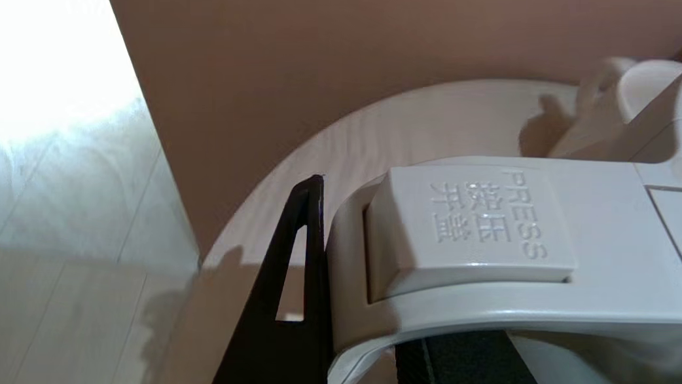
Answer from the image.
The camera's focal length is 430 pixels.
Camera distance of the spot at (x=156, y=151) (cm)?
around 129.4 centimetres
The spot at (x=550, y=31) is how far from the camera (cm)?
around 42.1 centimetres
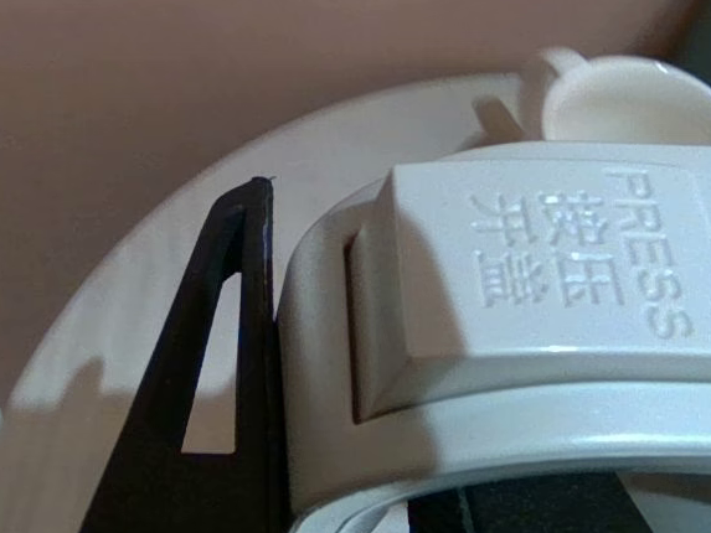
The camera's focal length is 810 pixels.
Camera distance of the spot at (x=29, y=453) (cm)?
around 36.4 centimetres
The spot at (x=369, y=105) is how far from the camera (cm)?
around 50.0 centimetres
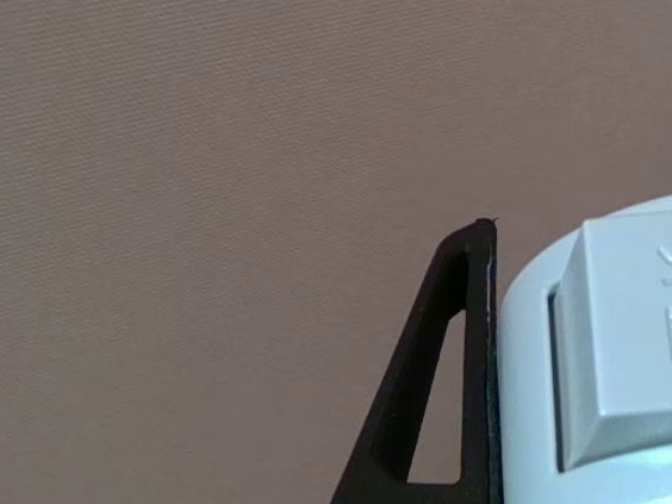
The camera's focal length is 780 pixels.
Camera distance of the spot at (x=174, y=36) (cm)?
around 27.8 centimetres
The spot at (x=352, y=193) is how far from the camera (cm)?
around 31.3 centimetres
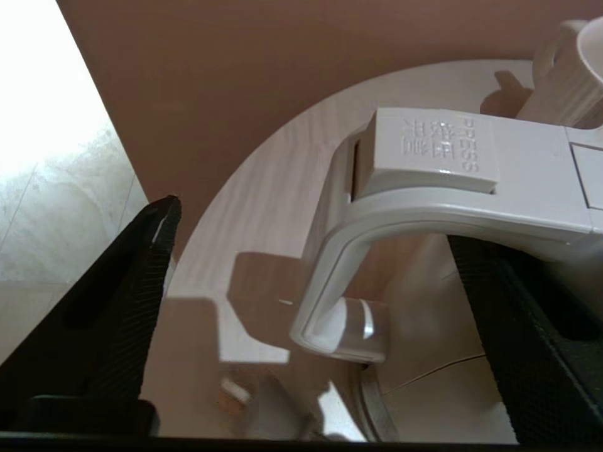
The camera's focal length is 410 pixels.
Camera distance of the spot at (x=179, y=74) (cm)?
around 48.1 centimetres
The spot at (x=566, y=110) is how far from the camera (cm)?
around 31.0 centimetres
